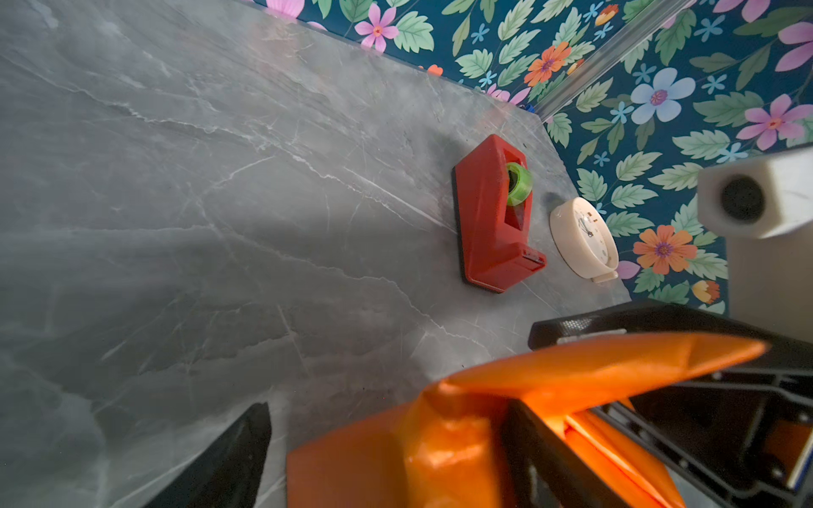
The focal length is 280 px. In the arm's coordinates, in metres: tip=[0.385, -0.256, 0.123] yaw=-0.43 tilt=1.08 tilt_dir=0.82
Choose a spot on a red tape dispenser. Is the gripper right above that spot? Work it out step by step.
Red tape dispenser: at (492, 215)
Where the gripper would land: (388, 420)
Error right in the picture ≈ 0.157 m
Error up in the picture ≈ 0.178 m
Picture right, in the arm's axes = (cos(yaw), sin(yaw)) = (cos(-0.43), sin(-0.43)) = (0.909, -0.417)
Picture up, in the arm's axes = (-sin(yaw), cos(yaw)) = (0.417, 0.909)
Move = error right * picture right + error up * picture up = 0.157 * (0.909, -0.417) + 0.178 * (0.417, 0.909) = (0.217, 0.096) m
Target = tip + move = (0.385, -0.256) + (0.217, 0.096) = (0.602, -0.160) m
Length of the move = sqrt(0.217^2 + 0.096^2) = 0.237 m
Lined up (within 0.02 m)? 0.237 >= 0.02, so no
